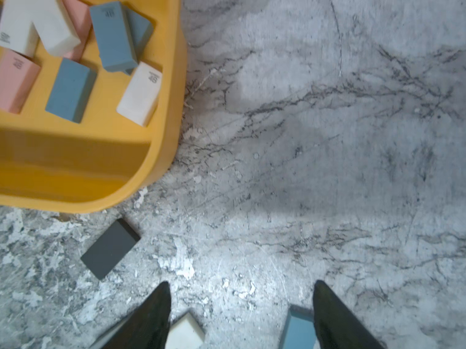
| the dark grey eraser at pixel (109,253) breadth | 2.6 cm. |
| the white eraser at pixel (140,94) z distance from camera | 17.0 cm. |
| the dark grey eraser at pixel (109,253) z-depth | 17.5 cm. |
